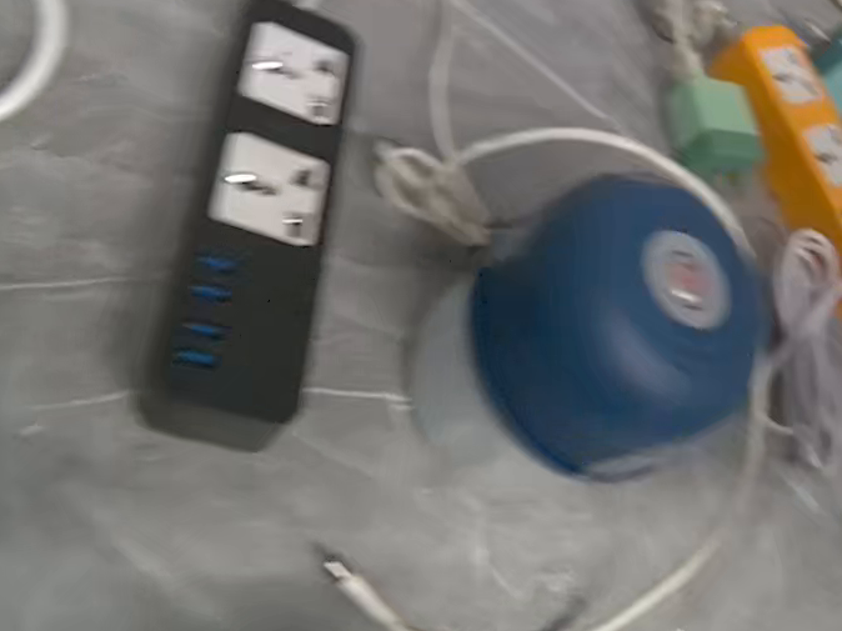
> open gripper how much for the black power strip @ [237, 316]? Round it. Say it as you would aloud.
four centimetres
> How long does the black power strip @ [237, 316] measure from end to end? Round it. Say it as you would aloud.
sixteen centimetres
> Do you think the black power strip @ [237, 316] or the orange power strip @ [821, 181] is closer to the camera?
the black power strip
